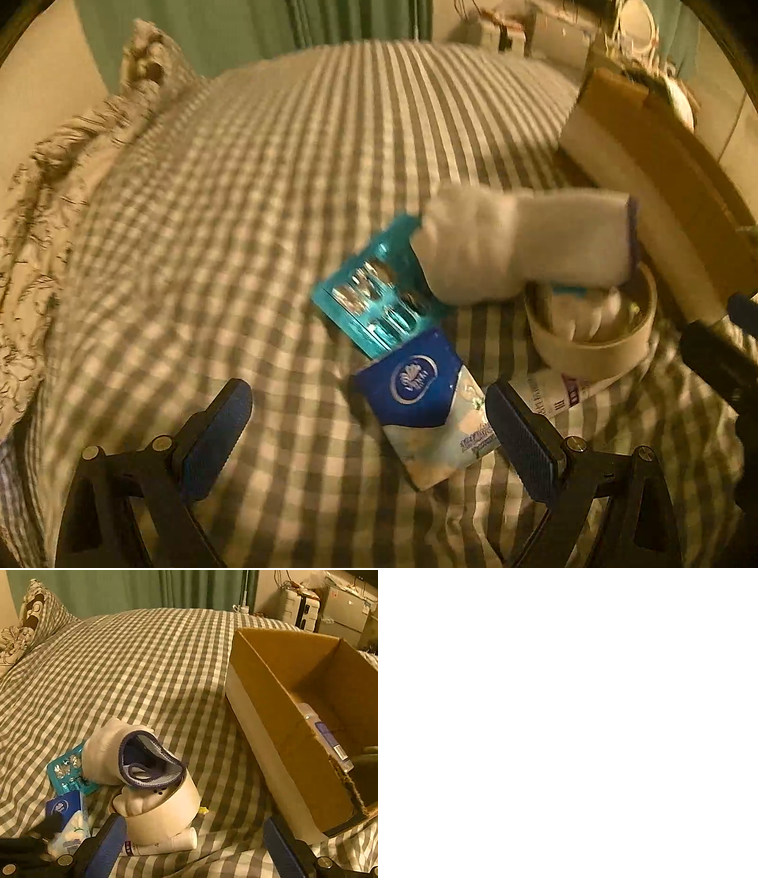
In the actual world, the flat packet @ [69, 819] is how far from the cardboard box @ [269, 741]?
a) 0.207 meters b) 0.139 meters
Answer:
a
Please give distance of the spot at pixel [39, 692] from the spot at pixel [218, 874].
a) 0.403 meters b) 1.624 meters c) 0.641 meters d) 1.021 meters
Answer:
a
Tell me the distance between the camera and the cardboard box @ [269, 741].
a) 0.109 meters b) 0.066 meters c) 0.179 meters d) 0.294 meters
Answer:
c
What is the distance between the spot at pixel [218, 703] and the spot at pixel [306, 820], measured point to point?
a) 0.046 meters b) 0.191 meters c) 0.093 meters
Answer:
b
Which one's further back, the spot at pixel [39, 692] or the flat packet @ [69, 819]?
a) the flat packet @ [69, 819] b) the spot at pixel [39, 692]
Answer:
b
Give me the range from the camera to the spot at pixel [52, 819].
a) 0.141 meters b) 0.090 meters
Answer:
a
